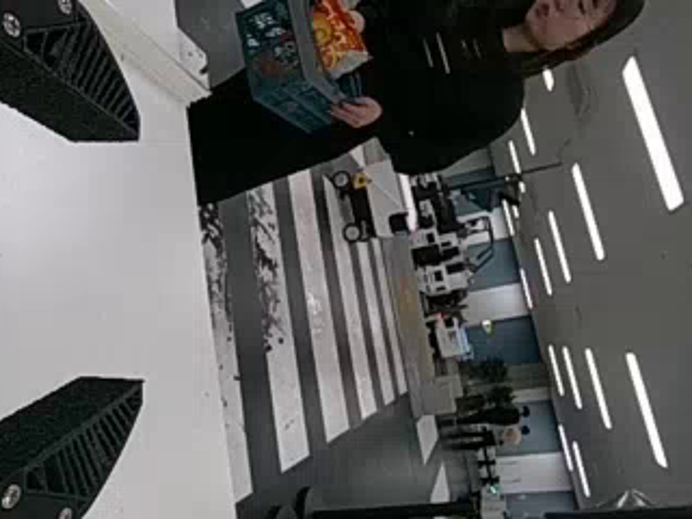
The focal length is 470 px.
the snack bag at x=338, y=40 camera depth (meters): 1.03
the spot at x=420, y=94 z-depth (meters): 1.24
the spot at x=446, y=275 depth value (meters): 9.54
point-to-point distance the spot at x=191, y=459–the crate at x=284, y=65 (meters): 0.80
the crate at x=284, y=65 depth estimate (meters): 1.01
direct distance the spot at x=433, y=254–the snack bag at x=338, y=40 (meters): 8.59
